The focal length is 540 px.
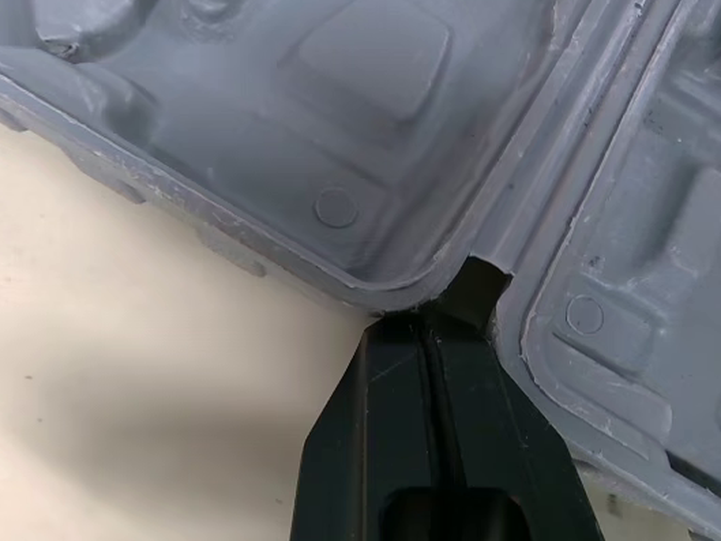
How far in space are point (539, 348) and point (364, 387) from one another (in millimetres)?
30

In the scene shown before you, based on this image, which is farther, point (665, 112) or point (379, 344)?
point (665, 112)

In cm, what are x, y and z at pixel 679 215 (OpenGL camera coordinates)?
(6.3, 1.1, -10.6)

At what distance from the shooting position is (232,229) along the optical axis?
88 millimetres

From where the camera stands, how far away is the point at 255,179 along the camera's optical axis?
9.9 centimetres

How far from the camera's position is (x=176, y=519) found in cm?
8.7

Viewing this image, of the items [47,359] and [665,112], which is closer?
[47,359]

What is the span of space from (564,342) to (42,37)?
0.335 ft

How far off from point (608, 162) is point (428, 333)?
0.152ft

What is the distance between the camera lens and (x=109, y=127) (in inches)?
3.59

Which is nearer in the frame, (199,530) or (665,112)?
(199,530)

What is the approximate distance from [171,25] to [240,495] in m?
0.088

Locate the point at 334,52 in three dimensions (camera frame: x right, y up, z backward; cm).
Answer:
(-0.5, 4.4, -10.9)

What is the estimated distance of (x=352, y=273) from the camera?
0.094 meters

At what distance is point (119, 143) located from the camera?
0.087 meters

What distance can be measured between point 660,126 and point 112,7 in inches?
4.33

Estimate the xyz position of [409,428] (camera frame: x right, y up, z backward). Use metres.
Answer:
(0.006, -0.018, -0.062)

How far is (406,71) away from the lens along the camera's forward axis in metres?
0.110

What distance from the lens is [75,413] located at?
0.294ft

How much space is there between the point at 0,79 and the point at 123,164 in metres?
0.024

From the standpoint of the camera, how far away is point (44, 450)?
0.087 m
